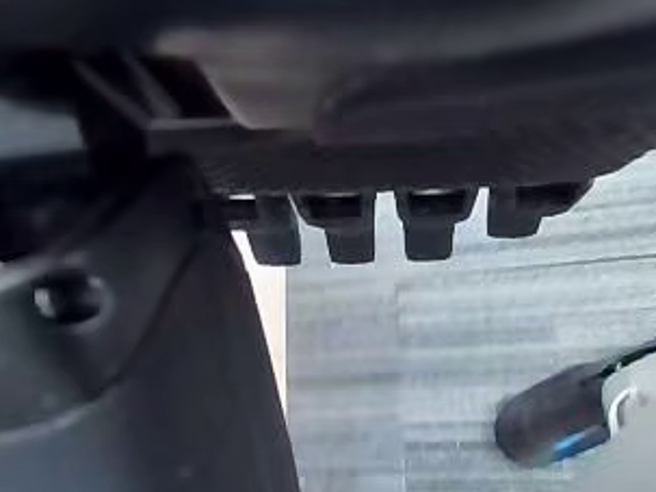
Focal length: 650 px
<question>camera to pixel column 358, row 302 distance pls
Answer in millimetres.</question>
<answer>626 millimetres</answer>
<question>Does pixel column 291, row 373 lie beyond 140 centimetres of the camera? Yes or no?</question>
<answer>no</answer>
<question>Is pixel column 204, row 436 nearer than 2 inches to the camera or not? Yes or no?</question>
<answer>no</answer>
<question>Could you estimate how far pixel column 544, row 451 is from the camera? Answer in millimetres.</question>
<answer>519 millimetres</answer>
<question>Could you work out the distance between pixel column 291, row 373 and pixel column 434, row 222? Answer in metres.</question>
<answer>0.542 metres</answer>
